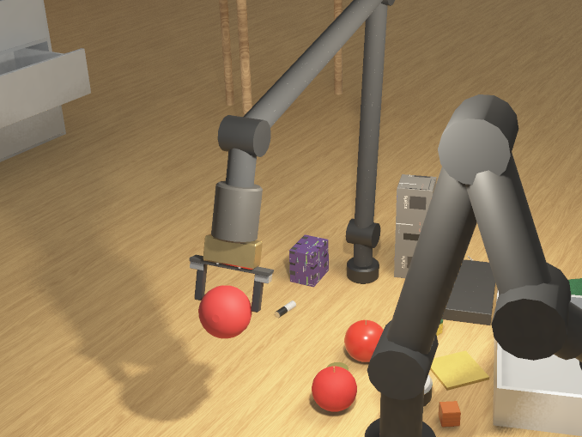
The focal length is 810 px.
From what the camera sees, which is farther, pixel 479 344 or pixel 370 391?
pixel 479 344

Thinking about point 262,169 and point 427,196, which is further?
point 262,169

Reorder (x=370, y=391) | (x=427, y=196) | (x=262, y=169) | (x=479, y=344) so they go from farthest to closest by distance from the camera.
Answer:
(x=262, y=169), (x=427, y=196), (x=479, y=344), (x=370, y=391)

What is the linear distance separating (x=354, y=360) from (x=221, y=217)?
46.6 centimetres

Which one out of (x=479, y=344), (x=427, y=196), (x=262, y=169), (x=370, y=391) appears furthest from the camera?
(x=262, y=169)

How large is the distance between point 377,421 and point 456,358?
0.830ft

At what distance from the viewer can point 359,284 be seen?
1692 millimetres

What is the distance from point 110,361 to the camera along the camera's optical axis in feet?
4.86

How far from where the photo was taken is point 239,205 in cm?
112.8

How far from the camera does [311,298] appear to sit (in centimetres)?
165.1

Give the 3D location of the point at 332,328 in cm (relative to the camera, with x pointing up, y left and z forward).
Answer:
(-21.1, -8.0, 155.3)

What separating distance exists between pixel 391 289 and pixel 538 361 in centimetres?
34.6

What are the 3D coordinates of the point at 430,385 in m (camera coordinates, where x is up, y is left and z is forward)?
(-0.277, -0.231, 1.338)

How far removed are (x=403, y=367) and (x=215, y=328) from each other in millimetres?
271

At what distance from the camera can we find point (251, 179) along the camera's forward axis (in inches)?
45.02

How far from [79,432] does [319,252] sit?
0.61 meters

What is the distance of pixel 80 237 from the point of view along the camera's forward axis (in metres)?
1.92

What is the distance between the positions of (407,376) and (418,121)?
1544mm

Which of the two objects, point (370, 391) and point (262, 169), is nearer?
point (370, 391)

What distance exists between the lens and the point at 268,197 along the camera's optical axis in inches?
82.23

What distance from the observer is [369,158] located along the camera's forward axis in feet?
5.24

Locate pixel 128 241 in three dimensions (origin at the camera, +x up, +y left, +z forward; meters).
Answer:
(-0.054, 0.380, 1.895)

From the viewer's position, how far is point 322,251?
1.69 metres
